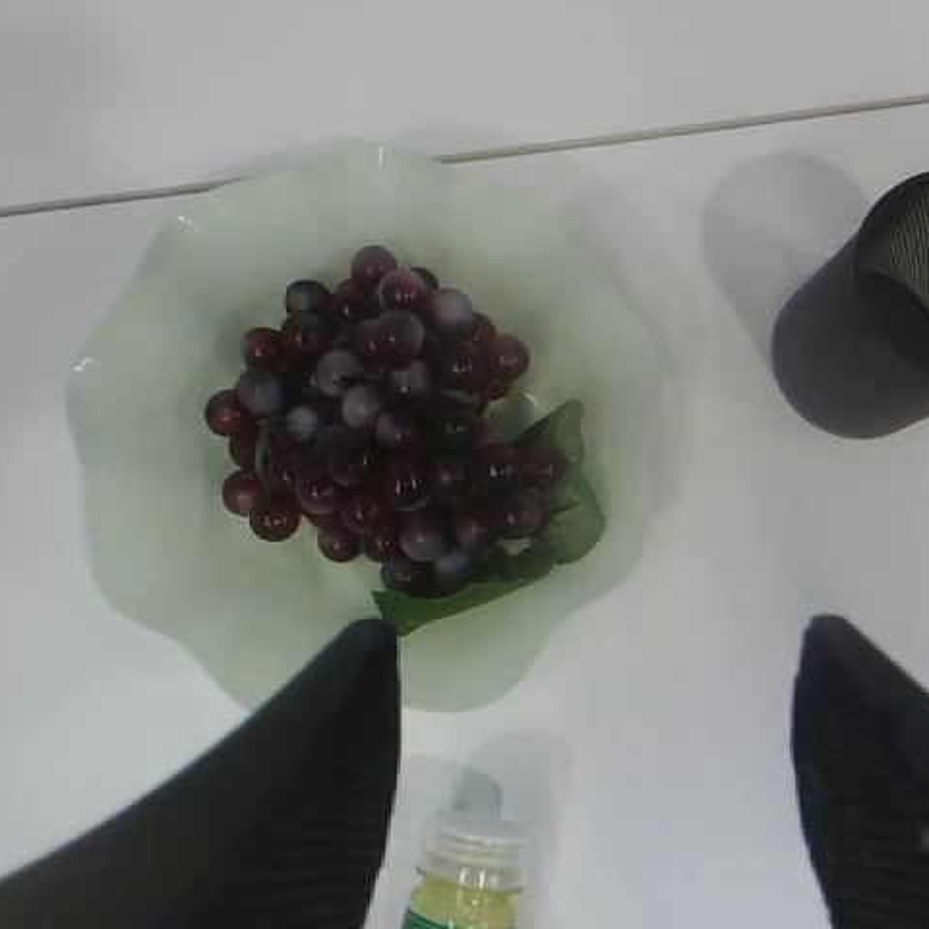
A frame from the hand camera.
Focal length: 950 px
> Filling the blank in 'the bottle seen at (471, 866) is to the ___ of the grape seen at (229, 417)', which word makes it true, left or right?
right
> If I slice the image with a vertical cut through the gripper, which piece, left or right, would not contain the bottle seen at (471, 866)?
right
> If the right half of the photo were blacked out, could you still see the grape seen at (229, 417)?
yes
